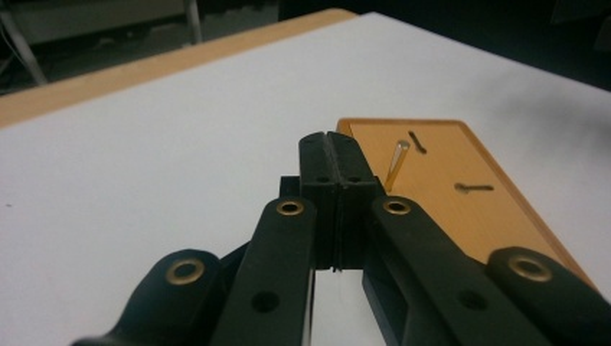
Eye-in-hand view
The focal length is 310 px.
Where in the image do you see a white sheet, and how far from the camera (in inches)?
(166,166), 9.4 in
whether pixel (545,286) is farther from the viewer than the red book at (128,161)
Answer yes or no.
can't see any red book
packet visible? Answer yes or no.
no
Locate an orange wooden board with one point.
(497,216)
